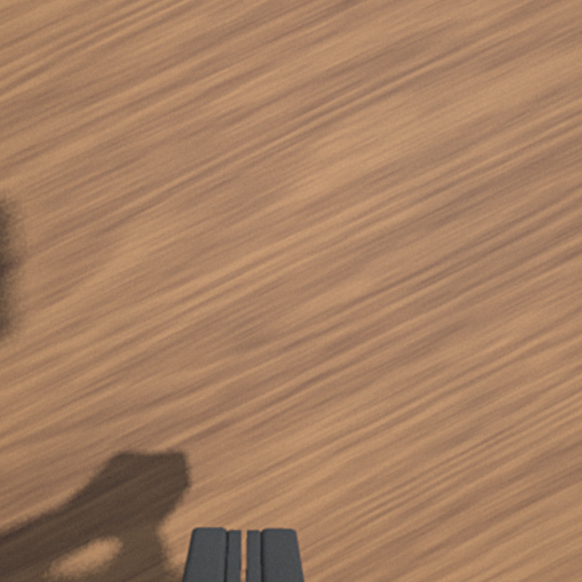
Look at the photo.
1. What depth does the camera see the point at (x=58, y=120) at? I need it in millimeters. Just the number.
151
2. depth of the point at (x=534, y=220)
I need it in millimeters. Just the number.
173
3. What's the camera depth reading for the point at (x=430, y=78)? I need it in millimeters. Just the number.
163
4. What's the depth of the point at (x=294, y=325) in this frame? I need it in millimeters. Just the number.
166
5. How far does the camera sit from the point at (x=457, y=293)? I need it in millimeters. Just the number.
172
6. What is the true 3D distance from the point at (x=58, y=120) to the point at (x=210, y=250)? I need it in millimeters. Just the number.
45
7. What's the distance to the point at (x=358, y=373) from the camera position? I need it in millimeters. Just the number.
171
